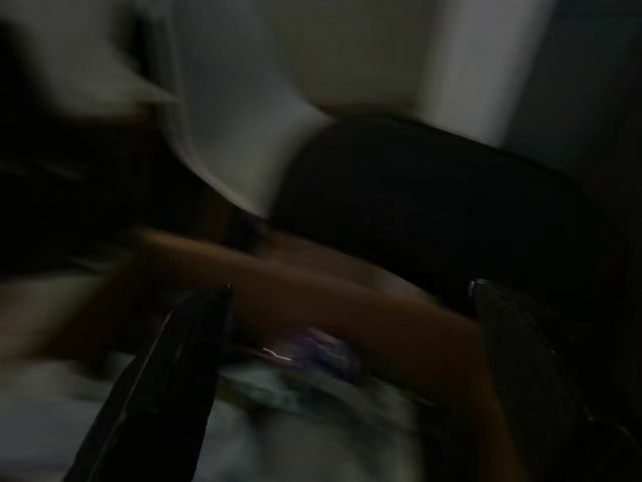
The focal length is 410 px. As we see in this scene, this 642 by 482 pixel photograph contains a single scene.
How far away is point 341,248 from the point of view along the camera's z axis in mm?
472

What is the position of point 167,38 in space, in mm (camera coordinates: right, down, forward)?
(-320, -415, 863)

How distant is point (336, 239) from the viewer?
0.473m

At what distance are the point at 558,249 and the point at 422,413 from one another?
20.6 centimetres

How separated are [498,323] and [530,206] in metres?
0.332

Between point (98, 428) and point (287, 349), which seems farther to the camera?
point (287, 349)

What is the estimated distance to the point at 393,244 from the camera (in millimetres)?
443

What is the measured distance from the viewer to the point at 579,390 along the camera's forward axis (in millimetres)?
67

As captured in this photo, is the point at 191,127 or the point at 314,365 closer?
the point at 314,365

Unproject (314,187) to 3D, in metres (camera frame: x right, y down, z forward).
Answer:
(-0.005, -0.056, 0.475)

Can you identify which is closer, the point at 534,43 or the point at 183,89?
the point at 534,43

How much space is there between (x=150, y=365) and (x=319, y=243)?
0.413 m

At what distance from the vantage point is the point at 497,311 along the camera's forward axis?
0.096m

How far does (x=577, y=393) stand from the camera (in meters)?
0.066

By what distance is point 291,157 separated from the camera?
0.486m

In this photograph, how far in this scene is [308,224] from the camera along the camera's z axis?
19.15 inches

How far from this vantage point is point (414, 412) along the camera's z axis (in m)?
0.414

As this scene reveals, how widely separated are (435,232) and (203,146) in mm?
659

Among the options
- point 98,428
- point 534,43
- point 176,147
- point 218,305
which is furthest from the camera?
point 176,147

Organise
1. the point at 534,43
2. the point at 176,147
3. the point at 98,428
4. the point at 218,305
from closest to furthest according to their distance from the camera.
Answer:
1. the point at 98,428
2. the point at 218,305
3. the point at 534,43
4. the point at 176,147

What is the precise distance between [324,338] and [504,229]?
0.217m

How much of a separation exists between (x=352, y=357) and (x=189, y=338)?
388 mm

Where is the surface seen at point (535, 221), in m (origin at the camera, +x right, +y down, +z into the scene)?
(0.203, -0.013, 0.381)
